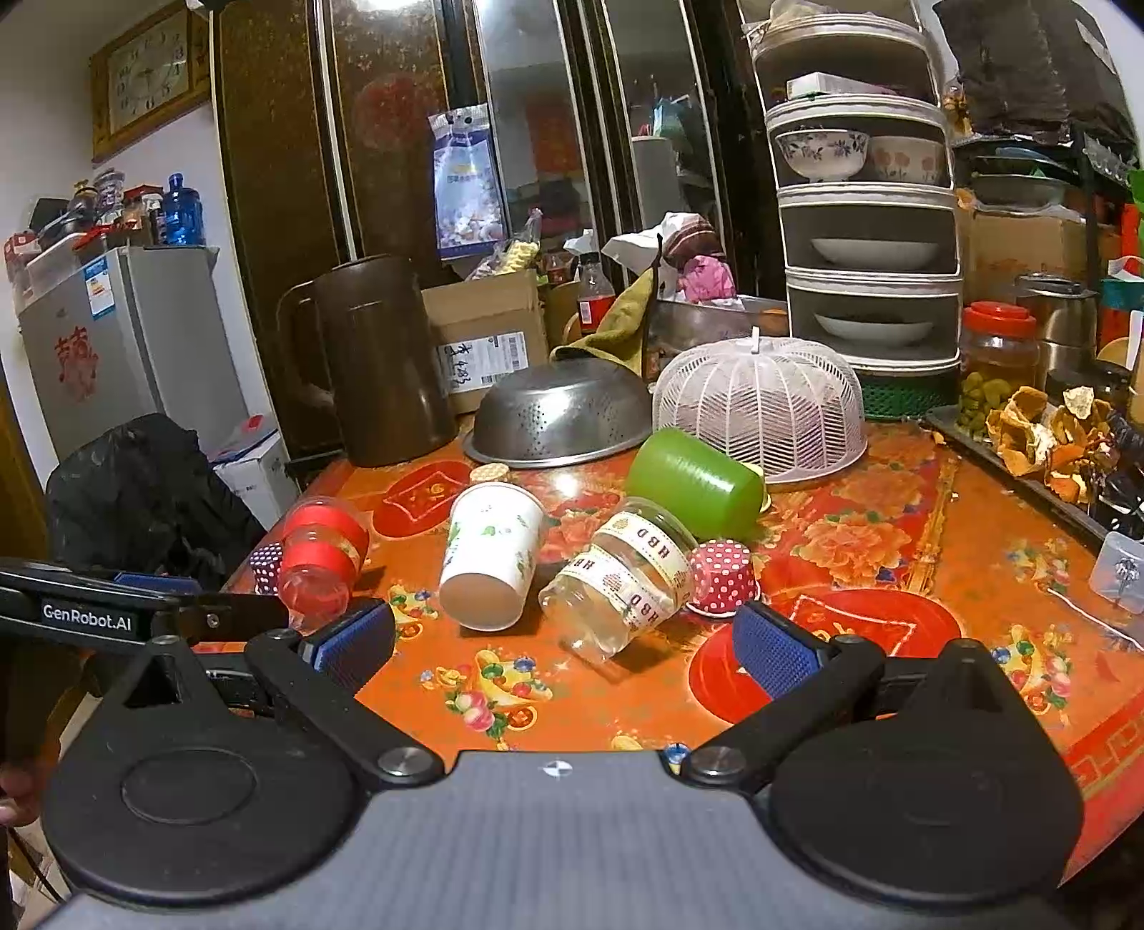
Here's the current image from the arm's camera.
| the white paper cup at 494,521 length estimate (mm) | 95 |
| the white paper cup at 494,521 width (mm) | 54 |
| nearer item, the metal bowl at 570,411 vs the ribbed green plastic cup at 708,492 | ribbed green plastic cup |
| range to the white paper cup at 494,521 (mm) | 324 |
